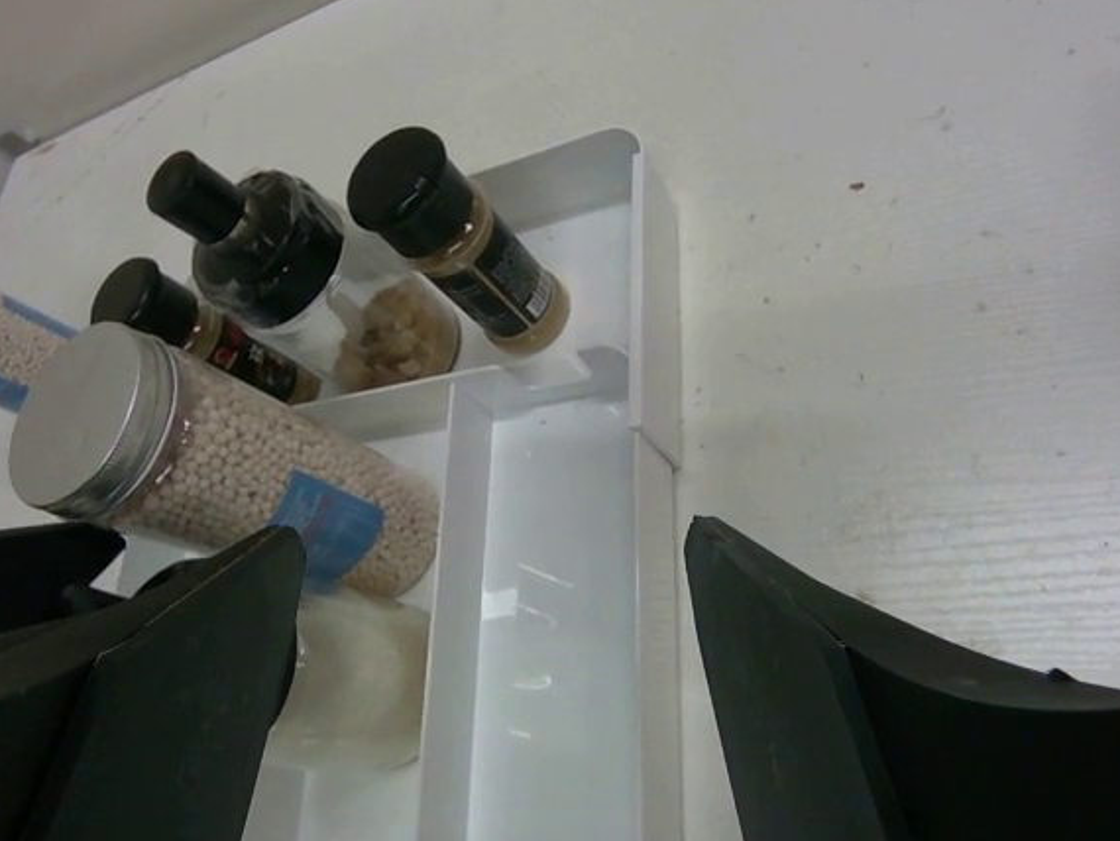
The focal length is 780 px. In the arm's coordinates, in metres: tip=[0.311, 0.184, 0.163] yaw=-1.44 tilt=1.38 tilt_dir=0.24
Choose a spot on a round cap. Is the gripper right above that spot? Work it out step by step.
Round cap: at (411, 197)
Where the gripper would land: (712, 663)
Error right in the image ≈ -0.050 m
Error up in the image ≈ 0.139 m
Image right, in the arm's axes = (cos(yaw), sin(yaw)) = (cos(-1.44), sin(-1.44)) = (0.130, -0.991)
Image up, in the arm's axes = (-sin(yaw), cos(yaw)) = (0.991, 0.130)
Move = error right × image right + error up × image up = -0.050 × (0.130, -0.991) + 0.139 × (0.991, 0.130) = (0.131, 0.068) m
Goal = tip + move = (0.311, 0.184) + (0.131, 0.068) = (0.442, 0.252) m
Distance to move = √(0.131² + 0.068²) = 0.148 m
Lined up (within 0.02 m)? 0.148 ≥ 0.02, so no
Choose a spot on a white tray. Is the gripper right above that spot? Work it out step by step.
White tray: at (539, 794)
Where the gripper would land: (712, 663)
Error right in the image ≈ -0.067 m
Error up in the image ≈ -0.039 m
Image right, in the arm's axes = (cos(yaw), sin(yaw)) = (cos(-1.44), sin(-1.44)) = (0.130, -0.991)
Image up, in the arm's axes = (-sin(yaw), cos(yaw)) = (0.991, 0.130)
Move = error right × image right + error up × image up = -0.067 × (0.130, -0.991) + (-0.039) × (0.991, 0.130) = (-0.047, 0.061) m
Goal = tip + move = (0.311, 0.184) + (-0.047, 0.061) = (0.264, 0.245) m
Distance to move = √((-0.047)² + 0.061²) = 0.077 m
Lined up (within 0.02 m)? 0.077 ≥ 0.02, so no
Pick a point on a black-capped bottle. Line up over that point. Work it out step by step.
Black-capped bottle: at (136, 295)
Where the gripper would land: (712, 663)
Error right in the image ≈ -0.187 m
Error up in the image ≈ 0.149 m
Image right, in the arm's axes = (cos(yaw), sin(yaw)) = (cos(-1.44), sin(-1.44)) = (0.130, -0.991)
Image up, in the arm's axes = (-sin(yaw), cos(yaw)) = (0.991, 0.130)
Move = error right × image right + error up × image up = -0.187 × (0.130, -0.991) + 0.149 × (0.991, 0.130) = (0.123, 0.205) m
Goal = tip + move = (0.311, 0.184) + (0.123, 0.205) = (0.434, 0.389) m
Distance to move = √(0.123² + 0.205²) = 0.239 m
Lined up before moving (within 0.02 m)? 0.239 ≥ 0.02, so no
